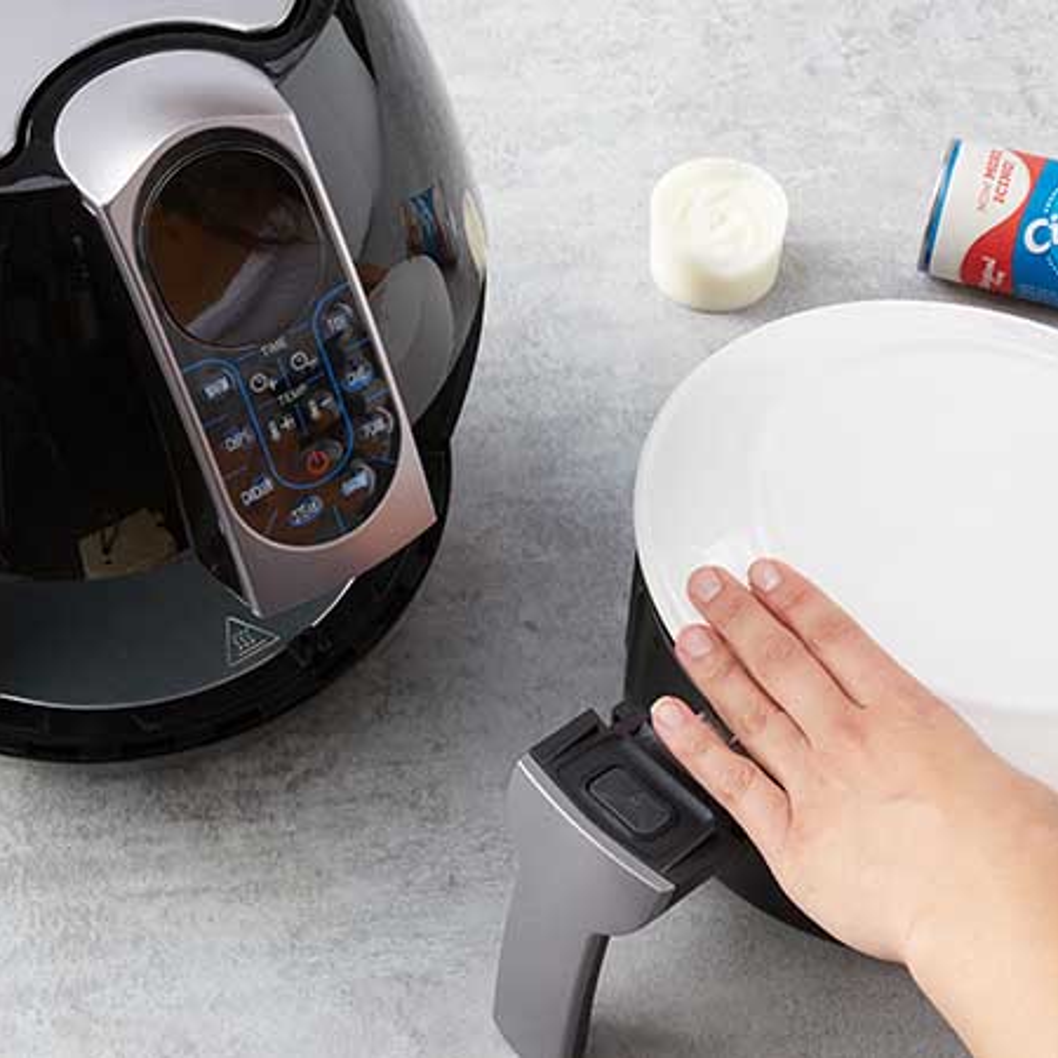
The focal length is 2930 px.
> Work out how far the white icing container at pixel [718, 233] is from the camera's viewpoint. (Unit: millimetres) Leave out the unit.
1129
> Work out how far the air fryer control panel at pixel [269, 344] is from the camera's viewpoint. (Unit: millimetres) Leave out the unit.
813
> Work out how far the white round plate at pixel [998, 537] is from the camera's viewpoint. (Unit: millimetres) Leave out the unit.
919
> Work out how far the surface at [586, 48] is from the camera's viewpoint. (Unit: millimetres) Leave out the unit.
1229
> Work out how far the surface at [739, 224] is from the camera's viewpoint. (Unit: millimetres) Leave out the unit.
1132
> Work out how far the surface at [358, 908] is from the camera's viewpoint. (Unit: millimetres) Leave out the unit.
990
